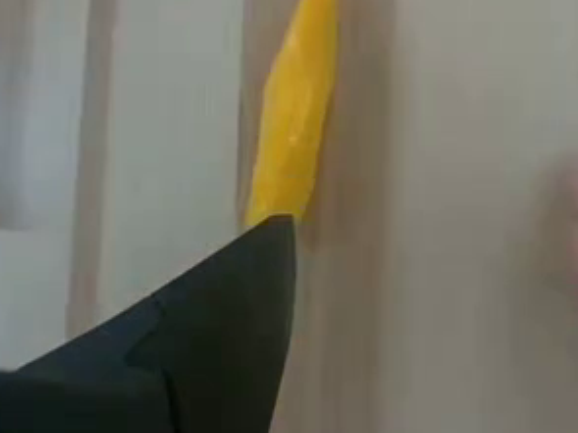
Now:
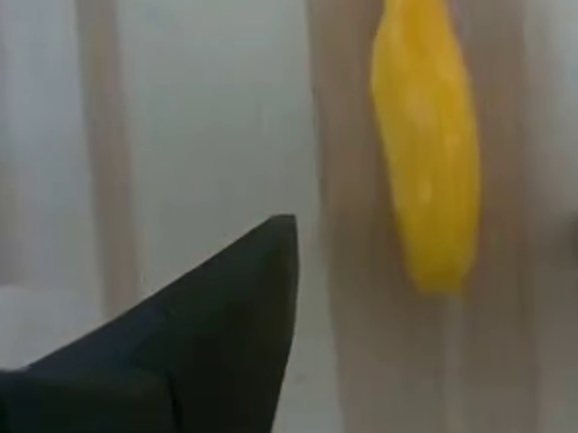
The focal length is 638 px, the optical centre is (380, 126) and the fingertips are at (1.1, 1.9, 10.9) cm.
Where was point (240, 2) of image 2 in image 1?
[197, 42]
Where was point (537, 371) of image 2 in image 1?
[379, 336]
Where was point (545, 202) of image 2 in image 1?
[394, 198]
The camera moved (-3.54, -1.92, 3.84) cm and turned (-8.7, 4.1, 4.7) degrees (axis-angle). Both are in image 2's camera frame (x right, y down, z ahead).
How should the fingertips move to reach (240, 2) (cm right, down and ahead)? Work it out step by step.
In image 1: (197, 42)
Lens distortion: small
Without the rotation = (197, 42) rotated by (8.7, -4.1, -4.7) degrees = (129, -44)
Disparity in x = 129 - 240 = -111 px
Pixels from centre = 129 - 380 = -251 px
Depth = (focal length * move right - pixels from centre * move ahead) / disparity = (638 * (-3.54) - (-251) * 3.84) / (-111) = (-2258.52 - (-963.84)) / (-111) = -1294.68 / (-111) = 11.7 cm
Right of the camera = (x - centre x) * depth / focal length = (240 - 380) * 11.7 / 638 = -2.6 cm
Down from the camera = (y - centre y) * depth / focal length = (2 - 126) * 11.7 / 638 = -2.3 cm
Offset = (right, down, depth) - fingertips = (-2.6, -2.3, 11.7) - (1.1, 1.9, 10.9) = (-3.7, -4.2, 0.8) cm
Between the fingers? no
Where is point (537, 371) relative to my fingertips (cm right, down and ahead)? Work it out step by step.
In image 1: (379, 336)
Lens distortion: small
Without the rotation = (379, 336) rotated by (8.7, -4.1, -4.7) degrees = (347, 235)
Disparity in x = 347 - 537 = -190 px
Pixels from centre = 347 - 380 = -33 px
Depth = (focal length * move right - pixels from centre * move ahead) / disparity = (638 * (-3.54) - (-33) * 3.84) / (-190) = (-2258.52 - (-126.72)) / (-190) = -2131.8 / (-190) = 11.2 cm
Right of the camera = (x - centre x) * depth / focal length = (537 - 380) * 11.2 / 638 = 2.8 cm
Down from the camera = (y - centre y) * depth / focal length = (371 - 126) * 11.2 / 638 = 4.3 cm
Offset = (right, down, depth) - fingertips = (2.8, 4.3, 11.2) - (1.1, 1.9, 10.9) = (1.7, 2.4, 0.3) cm
Between the fingers? no
